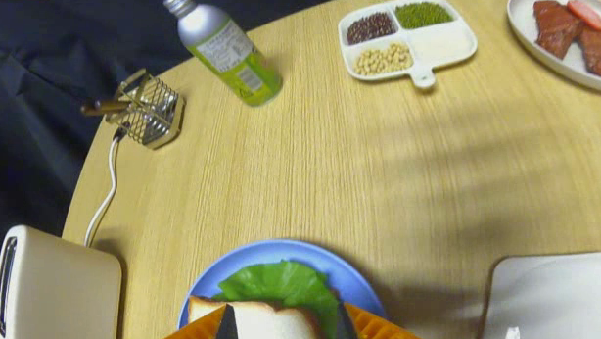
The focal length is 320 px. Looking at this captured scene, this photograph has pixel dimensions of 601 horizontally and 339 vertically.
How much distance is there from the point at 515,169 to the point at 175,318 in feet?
1.265

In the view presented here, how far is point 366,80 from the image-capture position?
1.177 ft

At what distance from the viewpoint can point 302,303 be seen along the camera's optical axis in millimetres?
234

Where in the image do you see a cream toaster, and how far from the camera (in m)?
(59, 303), 0.268 m

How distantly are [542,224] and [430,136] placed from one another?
14.0 cm

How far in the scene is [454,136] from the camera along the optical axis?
274mm

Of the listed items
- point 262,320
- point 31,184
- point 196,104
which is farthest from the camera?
point 31,184

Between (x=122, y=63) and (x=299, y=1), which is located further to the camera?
(x=122, y=63)

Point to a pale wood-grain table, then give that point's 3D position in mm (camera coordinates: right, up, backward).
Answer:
[411,168], at (101, 2, -279)

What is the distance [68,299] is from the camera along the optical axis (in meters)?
0.282

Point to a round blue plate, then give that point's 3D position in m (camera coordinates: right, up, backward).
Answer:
(354,289), at (0.042, -0.102, -0.222)

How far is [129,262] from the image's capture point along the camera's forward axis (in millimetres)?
391

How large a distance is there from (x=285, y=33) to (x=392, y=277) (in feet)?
1.500

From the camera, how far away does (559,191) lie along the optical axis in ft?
0.659

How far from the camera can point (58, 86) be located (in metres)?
0.784

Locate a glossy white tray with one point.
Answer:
(563, 319)

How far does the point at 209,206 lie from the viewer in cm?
37.1

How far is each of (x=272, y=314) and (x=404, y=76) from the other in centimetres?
30.3

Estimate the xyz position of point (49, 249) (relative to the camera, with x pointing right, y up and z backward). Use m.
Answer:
(-0.297, -0.107, -0.285)

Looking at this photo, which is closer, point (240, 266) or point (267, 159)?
point (240, 266)

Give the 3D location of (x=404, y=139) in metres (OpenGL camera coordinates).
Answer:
(0.100, 0.033, -0.297)
